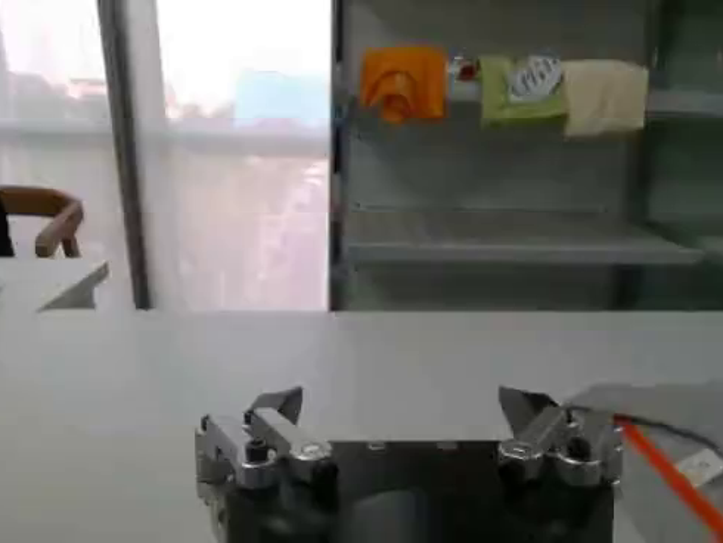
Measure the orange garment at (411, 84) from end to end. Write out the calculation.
Real size ≈ 18.0 cm
Edges: (360, 84), (444, 84)
Apparent size = 444 − 360 = 84 px
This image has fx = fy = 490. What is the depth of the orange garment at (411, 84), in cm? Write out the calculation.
Depth = focal length × real size ÷ apparent size = 490 × 18.0 ÷ 84 = 105.0 cm
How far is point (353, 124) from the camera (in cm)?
141.6
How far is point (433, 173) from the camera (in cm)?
147.7
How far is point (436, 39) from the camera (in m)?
1.394
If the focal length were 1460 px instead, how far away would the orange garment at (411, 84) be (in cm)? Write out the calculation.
Depth = focal length × real size ÷ apparent size = 1460 × 18.0 ÷ 84 = 312.9 cm
